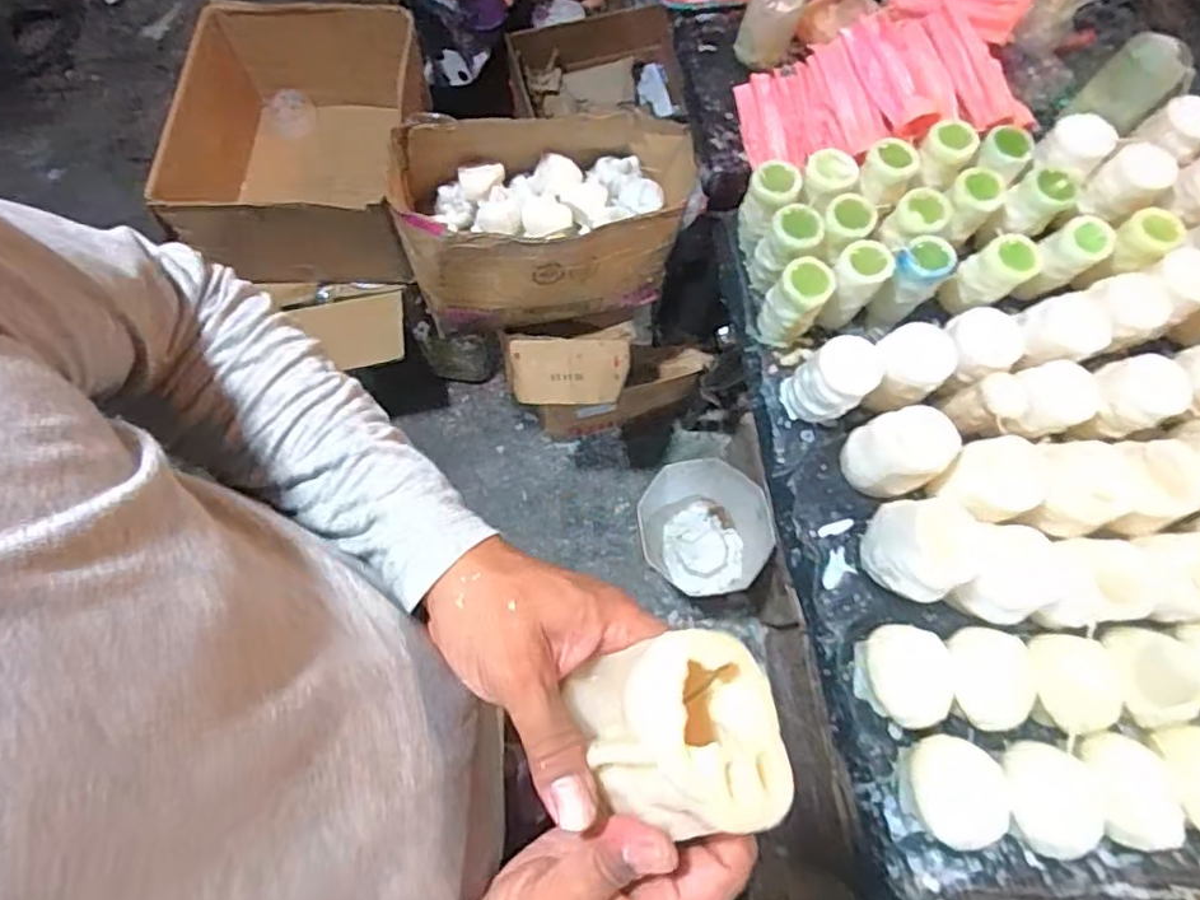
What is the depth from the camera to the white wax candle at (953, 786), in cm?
59.6
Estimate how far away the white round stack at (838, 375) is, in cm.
70.5
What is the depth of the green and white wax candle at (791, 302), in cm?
73.5
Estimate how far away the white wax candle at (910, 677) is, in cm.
62.9
